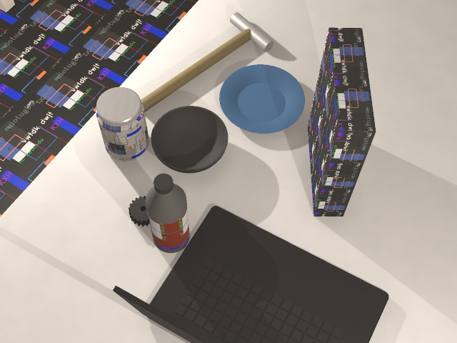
Query: the depth at the hammer at (211, 59)? Answer in a sentence.
Result: The hammer at (211, 59) sits about 133.9 cm away.
Query: Say how far the jar at (122, 123) is from the hammer at (211, 59). Answer in a sentence.
Result: I'd say 29.6 cm.
Query: the depth at the jar at (122, 123)? Tell me briefly.
Result: 113.2 cm or so.
